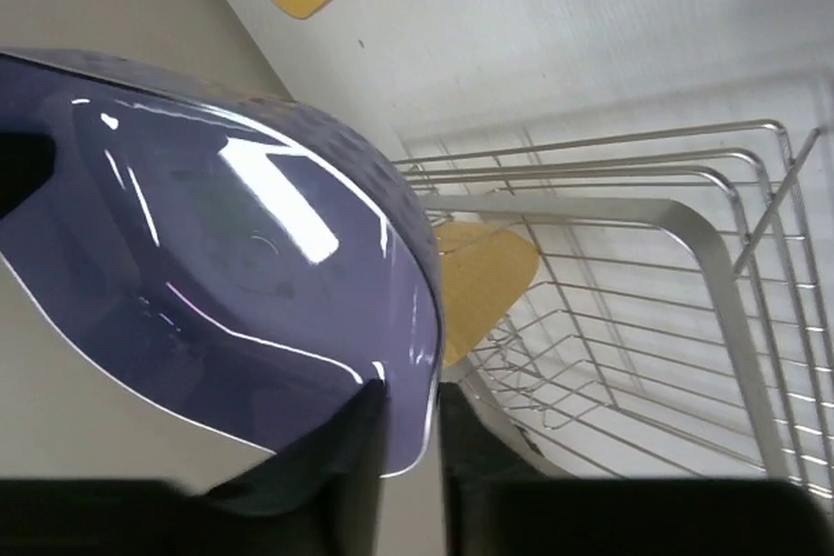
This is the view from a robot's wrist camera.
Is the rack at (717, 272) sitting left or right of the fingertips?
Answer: right
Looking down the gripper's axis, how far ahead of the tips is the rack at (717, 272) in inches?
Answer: 2.0
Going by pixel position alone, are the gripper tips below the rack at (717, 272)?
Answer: yes
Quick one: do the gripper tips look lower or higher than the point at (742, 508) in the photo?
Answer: higher
